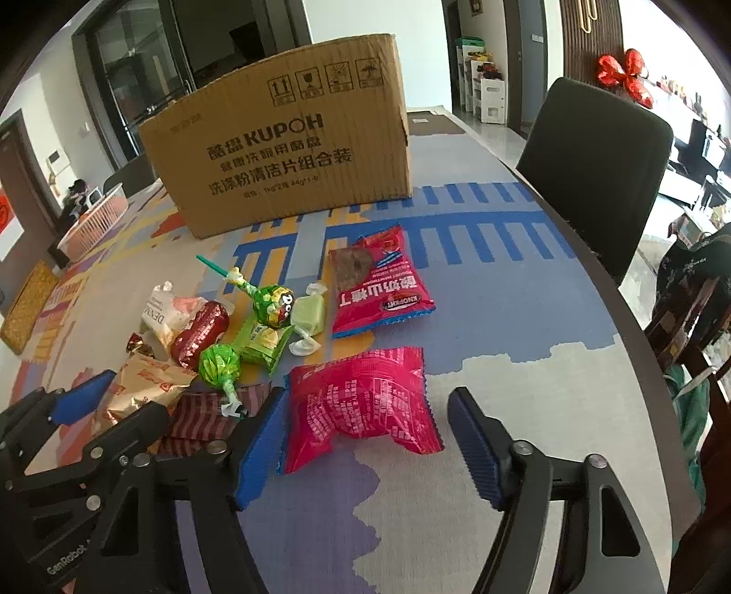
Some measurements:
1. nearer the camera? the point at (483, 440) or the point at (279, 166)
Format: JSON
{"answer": "point at (483, 440)"}
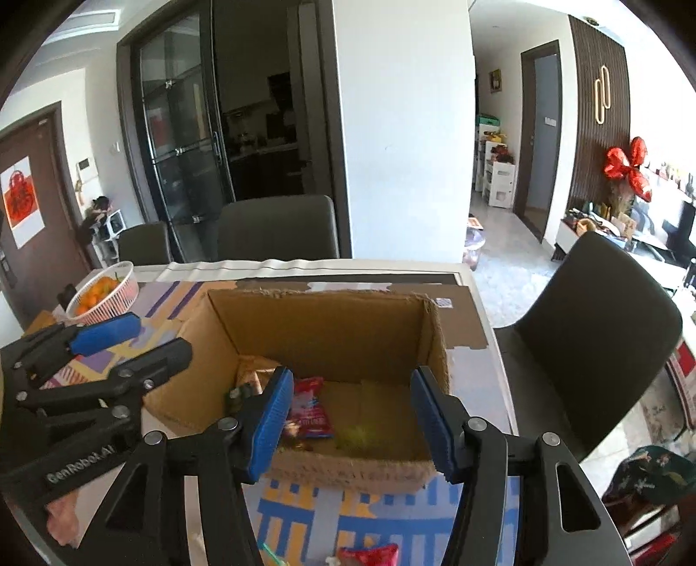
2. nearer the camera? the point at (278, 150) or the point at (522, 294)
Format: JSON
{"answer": "point at (522, 294)"}
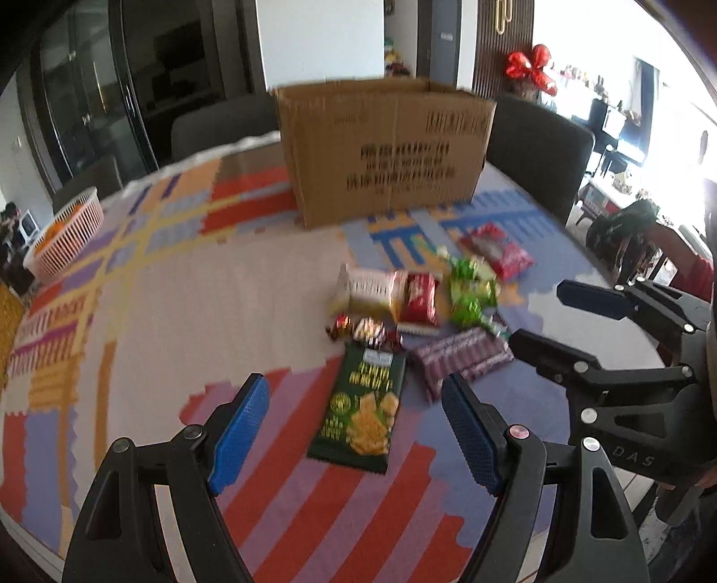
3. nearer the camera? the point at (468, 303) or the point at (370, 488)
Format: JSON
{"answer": "point at (370, 488)"}
